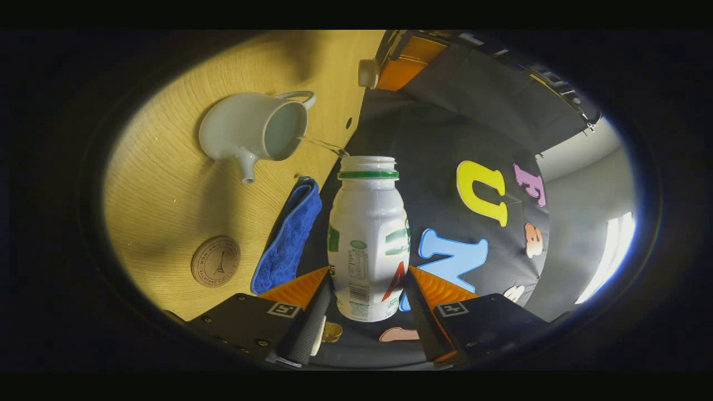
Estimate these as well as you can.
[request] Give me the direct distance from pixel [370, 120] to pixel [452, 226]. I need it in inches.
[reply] Roughly 22.5 inches in a straight line.
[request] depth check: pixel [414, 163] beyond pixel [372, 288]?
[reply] yes
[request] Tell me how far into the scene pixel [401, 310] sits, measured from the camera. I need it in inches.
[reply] Estimated at 17.4 inches.
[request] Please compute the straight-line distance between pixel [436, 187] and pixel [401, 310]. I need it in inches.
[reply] Straight line: 19.6 inches.
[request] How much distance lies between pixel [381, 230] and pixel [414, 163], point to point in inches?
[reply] Estimated: 22.3 inches.
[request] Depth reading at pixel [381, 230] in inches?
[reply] Roughly 3.9 inches from the viewpoint.
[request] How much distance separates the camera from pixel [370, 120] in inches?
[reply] Its depth is about 22.8 inches.
